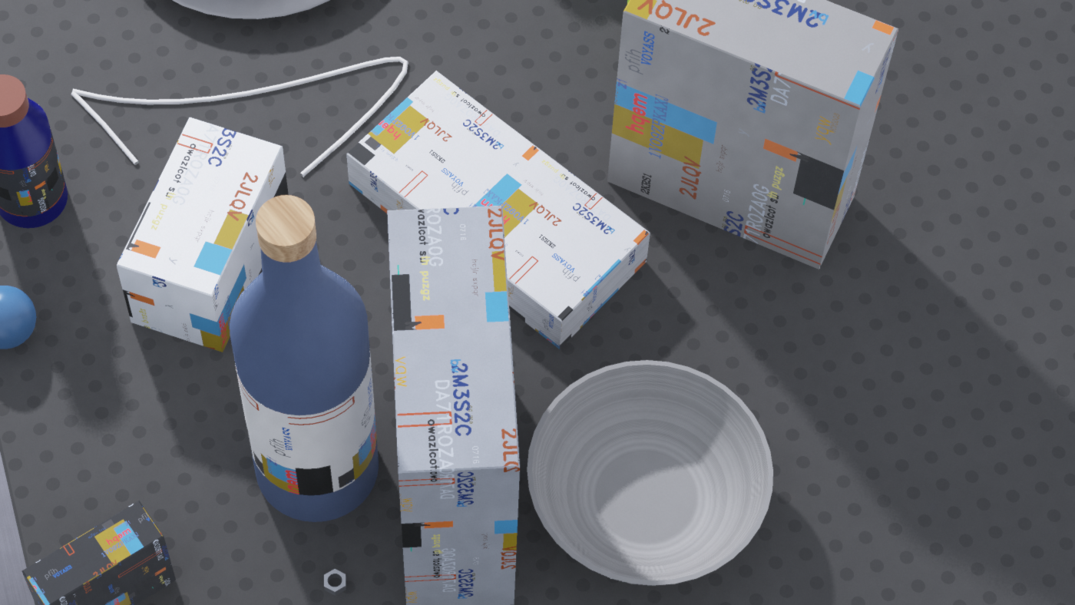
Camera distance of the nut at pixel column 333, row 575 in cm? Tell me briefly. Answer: It's roughly 150 cm from the lens.
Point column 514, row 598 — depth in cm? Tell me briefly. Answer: I'd estimate 149 cm.
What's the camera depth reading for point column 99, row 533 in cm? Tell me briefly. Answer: It's roughly 144 cm from the lens.
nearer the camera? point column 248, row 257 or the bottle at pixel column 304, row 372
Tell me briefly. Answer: The bottle at pixel column 304, row 372 is closest.
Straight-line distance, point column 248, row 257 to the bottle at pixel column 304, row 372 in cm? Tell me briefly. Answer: Looks like 23 cm.
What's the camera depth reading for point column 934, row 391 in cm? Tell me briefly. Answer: I'd say 157 cm.
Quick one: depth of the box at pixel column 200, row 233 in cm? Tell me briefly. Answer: Roughly 153 cm from the viewpoint.
